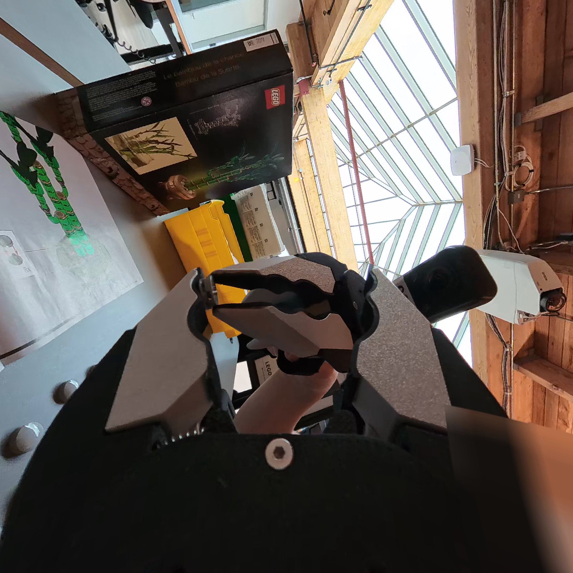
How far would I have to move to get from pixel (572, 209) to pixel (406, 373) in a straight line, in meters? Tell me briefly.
roughly 3.19 metres

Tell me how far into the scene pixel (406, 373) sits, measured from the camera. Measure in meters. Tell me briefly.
It's roughly 0.07 metres from the lens.

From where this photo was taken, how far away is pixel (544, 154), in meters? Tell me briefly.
The camera is 2.12 metres from pixel (544, 154).

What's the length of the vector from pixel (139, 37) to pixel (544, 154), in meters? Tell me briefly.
That's roughly 4.94 metres.

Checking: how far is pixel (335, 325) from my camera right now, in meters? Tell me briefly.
It's 0.16 metres away.

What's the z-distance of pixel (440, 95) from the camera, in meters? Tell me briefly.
Estimated at 4.48 metres.

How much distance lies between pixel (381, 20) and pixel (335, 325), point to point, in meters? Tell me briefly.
About 6.62 metres, straight-line.

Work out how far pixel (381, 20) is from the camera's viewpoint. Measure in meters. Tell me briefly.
About 4.35 metres.

